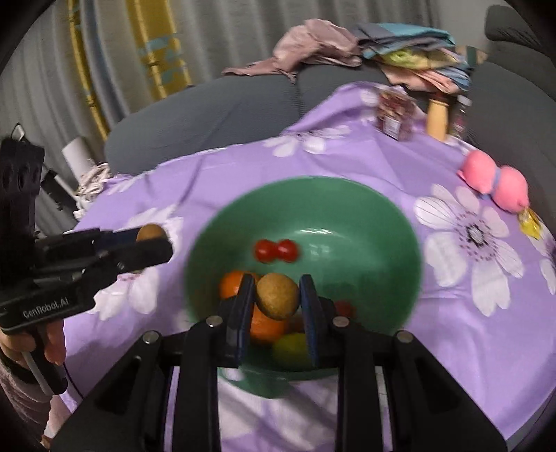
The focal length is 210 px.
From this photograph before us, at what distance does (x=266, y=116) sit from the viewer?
1.829 ft

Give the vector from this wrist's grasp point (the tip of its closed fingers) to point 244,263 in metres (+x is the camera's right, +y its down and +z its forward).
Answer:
(-0.043, 0.006, 0.124)

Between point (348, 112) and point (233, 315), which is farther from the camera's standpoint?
point (348, 112)

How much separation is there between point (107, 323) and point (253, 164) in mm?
414

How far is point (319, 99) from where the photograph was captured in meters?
0.511

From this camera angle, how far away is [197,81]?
82.6 centimetres

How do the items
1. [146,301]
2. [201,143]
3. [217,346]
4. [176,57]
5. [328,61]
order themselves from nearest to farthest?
1. [217,346]
2. [146,301]
3. [328,61]
4. [201,143]
5. [176,57]

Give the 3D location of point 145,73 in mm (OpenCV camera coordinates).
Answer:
(-709, -818, 735)

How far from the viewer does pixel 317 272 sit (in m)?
0.237

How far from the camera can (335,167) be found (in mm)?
369

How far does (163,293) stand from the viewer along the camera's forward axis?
24.5 centimetres

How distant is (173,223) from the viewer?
1.011 feet

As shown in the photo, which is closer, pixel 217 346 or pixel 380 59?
pixel 217 346

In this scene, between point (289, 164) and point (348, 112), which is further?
point (348, 112)

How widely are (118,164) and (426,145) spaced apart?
1.021m

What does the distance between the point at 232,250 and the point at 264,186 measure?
8.2 centimetres

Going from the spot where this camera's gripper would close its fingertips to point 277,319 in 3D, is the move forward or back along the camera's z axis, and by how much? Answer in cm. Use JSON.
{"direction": "back", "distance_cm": 2.2}

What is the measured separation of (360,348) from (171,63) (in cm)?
121.6

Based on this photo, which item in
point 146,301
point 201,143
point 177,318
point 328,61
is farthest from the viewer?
point 201,143

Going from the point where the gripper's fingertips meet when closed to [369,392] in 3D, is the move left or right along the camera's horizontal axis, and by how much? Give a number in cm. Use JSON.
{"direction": "right", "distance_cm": 2.5}

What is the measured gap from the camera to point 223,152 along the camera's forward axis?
0.534 m

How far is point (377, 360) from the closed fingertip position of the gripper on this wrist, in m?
0.076

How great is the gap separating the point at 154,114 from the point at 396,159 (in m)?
0.743

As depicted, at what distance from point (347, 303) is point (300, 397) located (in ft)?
0.317

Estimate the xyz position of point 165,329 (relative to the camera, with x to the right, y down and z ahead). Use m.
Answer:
(-0.133, 0.119, 0.204)

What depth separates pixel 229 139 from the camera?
591 mm

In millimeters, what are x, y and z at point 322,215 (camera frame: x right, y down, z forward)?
(52, -16, 254)
